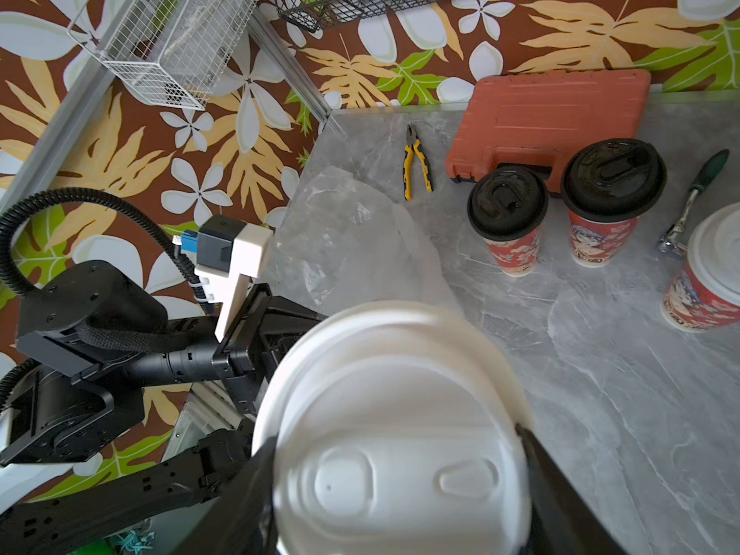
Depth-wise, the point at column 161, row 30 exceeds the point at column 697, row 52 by 142 millimetres.
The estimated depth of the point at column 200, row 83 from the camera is 504 millimetres.
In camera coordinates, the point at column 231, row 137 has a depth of 724 millimetres.
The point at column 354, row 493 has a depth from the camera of 80 millimetres.
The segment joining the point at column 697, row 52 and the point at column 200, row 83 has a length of 735 millimetres.
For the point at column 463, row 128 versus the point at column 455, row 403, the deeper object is the point at column 463, row 128.
